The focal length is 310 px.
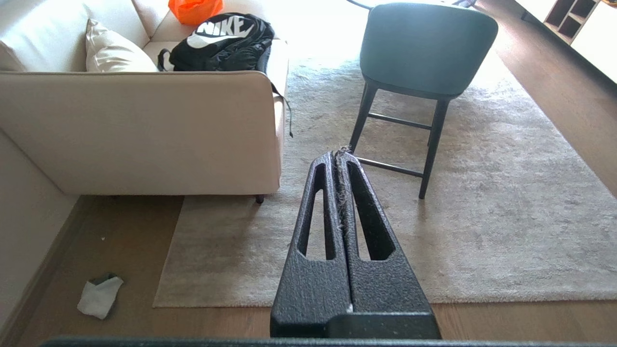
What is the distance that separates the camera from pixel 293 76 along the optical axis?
201.1cm

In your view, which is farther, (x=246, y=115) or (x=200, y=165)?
(x=200, y=165)

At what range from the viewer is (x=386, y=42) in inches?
37.48

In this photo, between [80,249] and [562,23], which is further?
[562,23]

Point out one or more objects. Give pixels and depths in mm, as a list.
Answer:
- cloth [100, 295]: 1069 mm

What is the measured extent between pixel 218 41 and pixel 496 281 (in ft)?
4.663

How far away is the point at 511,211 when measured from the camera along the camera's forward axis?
4.490ft

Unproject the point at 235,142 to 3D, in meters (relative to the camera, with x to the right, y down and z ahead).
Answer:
(-0.239, -0.108, 1.014)

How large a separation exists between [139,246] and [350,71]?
1.588 meters

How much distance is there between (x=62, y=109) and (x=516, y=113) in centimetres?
214.4

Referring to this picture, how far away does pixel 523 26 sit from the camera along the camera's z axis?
2565 millimetres

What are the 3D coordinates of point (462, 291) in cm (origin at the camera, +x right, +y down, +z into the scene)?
(56.3, 42.5, 113.6)

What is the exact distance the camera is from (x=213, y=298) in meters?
1.103

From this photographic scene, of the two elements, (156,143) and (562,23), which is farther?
(562,23)

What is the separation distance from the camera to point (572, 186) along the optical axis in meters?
1.473

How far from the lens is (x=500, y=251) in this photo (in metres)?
1.242

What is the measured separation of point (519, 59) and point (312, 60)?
59.09 inches

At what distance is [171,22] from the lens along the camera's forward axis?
62.61 inches
